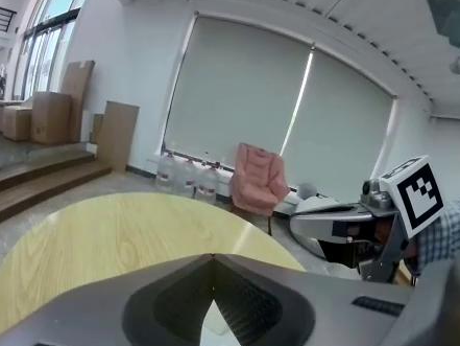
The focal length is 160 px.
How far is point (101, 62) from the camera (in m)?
1.725
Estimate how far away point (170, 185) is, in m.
1.932
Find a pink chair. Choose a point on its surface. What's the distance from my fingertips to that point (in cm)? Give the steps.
Where the fingertips would meet: at (223, 249), depth ≈ 11.0 cm
Pink chair: at (259, 185), depth ≈ 176.8 cm
Ahead = object depth − fingertip depth = 176.8 − 11.0 = 165.8 cm
Right of the fingertips ≈ 52.7 cm
Down from the fingertips ≈ 4.5 cm
Distance = √(ahead² + right² + down²) = √(165.8² + 52.7² + 4.5²) = 174.0 cm
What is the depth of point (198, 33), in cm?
167.9
